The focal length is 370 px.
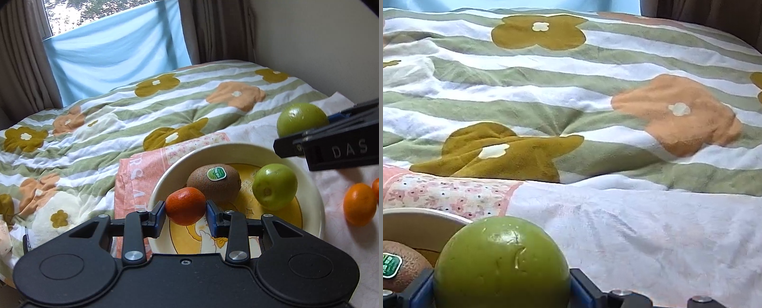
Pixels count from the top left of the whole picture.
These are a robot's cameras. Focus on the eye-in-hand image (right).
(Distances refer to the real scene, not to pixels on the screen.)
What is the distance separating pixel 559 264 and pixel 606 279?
5.70 inches

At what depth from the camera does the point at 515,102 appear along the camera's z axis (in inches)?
29.37

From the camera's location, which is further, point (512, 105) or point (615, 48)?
point (615, 48)

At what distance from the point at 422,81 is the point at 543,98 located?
0.947 feet

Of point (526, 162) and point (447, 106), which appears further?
point (447, 106)

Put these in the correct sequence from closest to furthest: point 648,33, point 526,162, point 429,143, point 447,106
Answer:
point 526,162 < point 429,143 < point 447,106 < point 648,33

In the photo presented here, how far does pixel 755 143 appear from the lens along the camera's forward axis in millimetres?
713

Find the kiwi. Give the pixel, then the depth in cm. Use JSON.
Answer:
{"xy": [389, 268], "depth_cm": 19.7}

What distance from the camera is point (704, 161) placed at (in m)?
0.671

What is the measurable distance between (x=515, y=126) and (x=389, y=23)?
0.640m

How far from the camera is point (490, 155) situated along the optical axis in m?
0.597

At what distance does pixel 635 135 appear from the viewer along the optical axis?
671 millimetres

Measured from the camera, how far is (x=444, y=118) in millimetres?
705

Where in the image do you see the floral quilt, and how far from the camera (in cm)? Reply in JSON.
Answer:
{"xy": [495, 93], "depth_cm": 77.6}

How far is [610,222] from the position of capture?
29.4 cm

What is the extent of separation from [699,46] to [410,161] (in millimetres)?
870

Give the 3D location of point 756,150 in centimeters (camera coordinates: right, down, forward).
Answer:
(38.3, -1.6, 69.3)

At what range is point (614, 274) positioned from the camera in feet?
0.842

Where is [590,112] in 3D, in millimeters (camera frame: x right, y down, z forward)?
(38, -85, 750)
